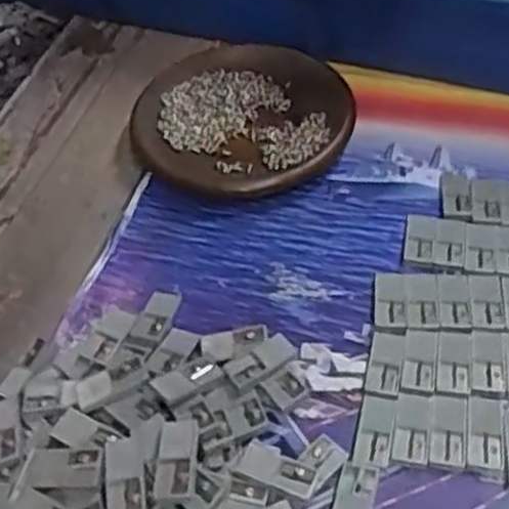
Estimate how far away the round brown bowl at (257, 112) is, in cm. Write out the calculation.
Opposite edges: (129, 122), (356, 122)
Real size: about 12.0 cm
Size in pixels = 356 - 129 = 227 px
Focal length: about 780 px
Depth = focal length * real size / size in pixels = 780 * 12.0 / 227 = 41.2 cm
